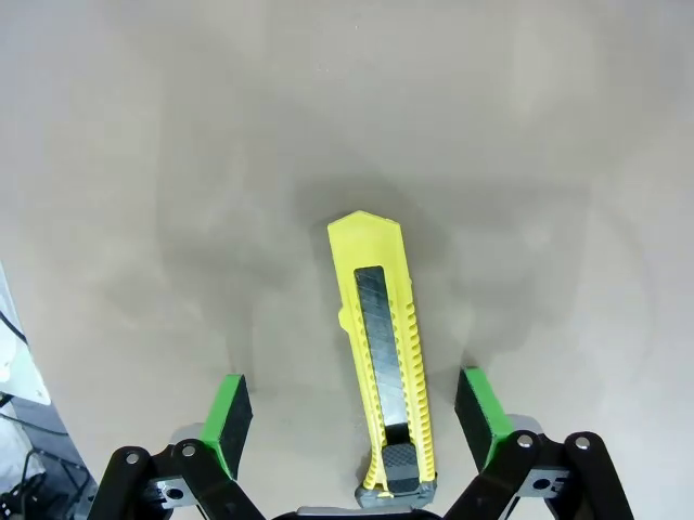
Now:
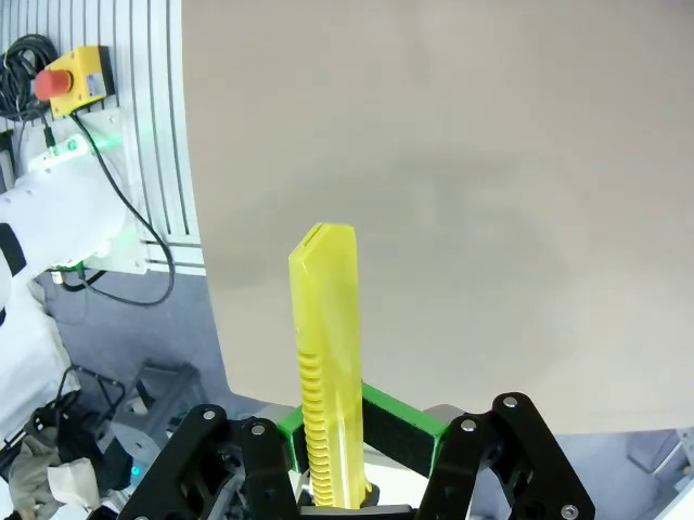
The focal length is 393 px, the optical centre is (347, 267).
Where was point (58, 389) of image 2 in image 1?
[22, 473]
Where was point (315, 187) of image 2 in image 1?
[183, 369]
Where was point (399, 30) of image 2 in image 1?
[297, 61]
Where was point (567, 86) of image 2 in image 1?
[632, 150]
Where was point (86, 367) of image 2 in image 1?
[48, 451]
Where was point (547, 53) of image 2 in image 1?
[597, 88]
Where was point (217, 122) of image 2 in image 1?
[32, 261]
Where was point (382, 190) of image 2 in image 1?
[295, 374]
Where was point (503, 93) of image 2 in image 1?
[520, 177]
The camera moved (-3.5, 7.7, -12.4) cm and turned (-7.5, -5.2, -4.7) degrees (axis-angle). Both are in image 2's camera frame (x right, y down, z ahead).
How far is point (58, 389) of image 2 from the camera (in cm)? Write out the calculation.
Match in image 1: (22, 473)
Lens distortion: too large to triangulate
Depth ≈ 201.2 cm
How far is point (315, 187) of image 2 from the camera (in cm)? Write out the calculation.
Match in image 1: (183, 369)
Lens distortion: too large to triangulate
Depth ≈ 28.9 cm
